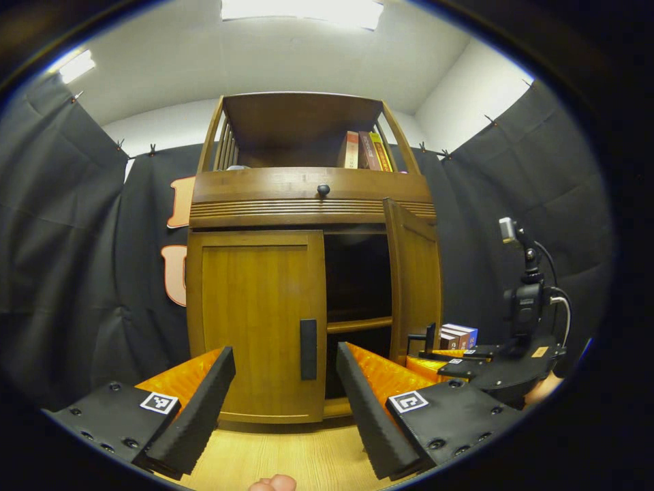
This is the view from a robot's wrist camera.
depth of the wooden shoe cabinet located at column 313, row 197
Measure in millimetres.
457mm
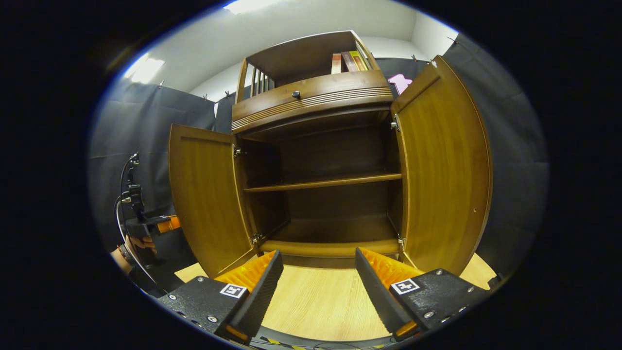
depth of the wooden shoe cabinet located at column 311, row 99
Measure in millimetres.
437mm
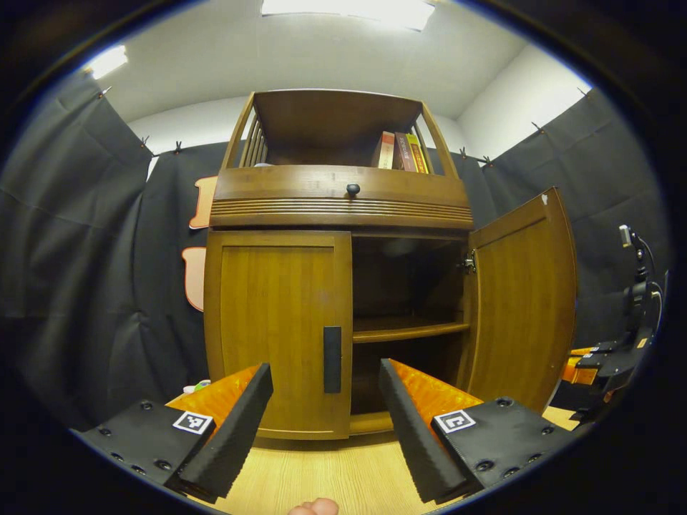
depth of the spot at pixel column 238, row 313
Measure in millimetres.
373mm
